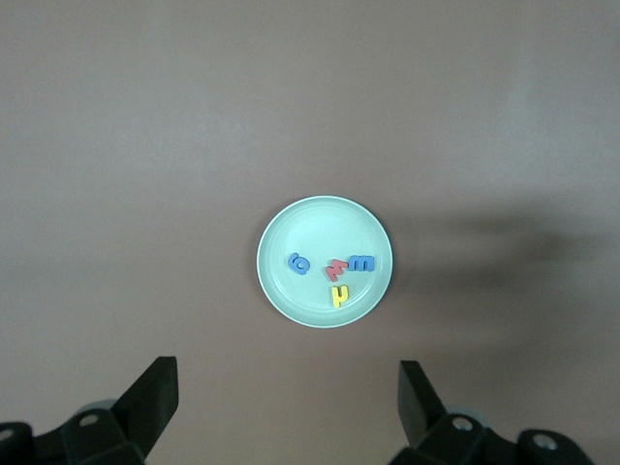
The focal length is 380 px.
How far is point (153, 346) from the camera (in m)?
0.60
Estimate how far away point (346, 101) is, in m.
0.54
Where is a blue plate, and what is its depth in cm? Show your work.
Pixel: (322, 230)
Opposite edges: (257, 262), (391, 262)
Size in the image = 391 - 257 = 134 px
Physical size ~ 19.9 cm
Depth = focal length * physical size / size in the image = 380 * 19.9 / 134 = 56.4 cm
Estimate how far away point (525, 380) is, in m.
0.61
